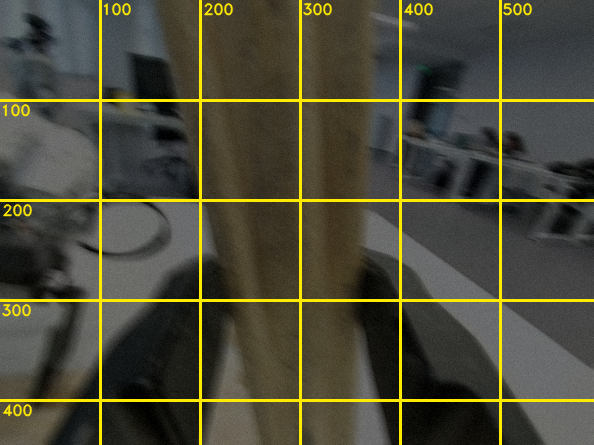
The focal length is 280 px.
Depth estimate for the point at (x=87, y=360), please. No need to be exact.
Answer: 10 inches.
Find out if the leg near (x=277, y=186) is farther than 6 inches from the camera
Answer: No.
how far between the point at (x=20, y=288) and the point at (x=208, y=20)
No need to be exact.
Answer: 9 inches.
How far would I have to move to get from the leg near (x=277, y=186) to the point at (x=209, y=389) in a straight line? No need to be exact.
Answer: 2 inches.
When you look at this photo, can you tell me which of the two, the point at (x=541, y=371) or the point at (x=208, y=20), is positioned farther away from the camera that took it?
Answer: The point at (x=541, y=371).
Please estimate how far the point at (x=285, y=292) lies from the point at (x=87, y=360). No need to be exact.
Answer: 11 inches.
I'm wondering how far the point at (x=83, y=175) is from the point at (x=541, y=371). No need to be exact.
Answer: 19 inches.
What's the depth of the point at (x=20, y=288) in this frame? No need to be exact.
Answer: 8 inches.
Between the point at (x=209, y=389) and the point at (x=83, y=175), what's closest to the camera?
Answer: The point at (x=209, y=389).
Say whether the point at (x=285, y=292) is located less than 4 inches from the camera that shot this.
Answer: Yes.
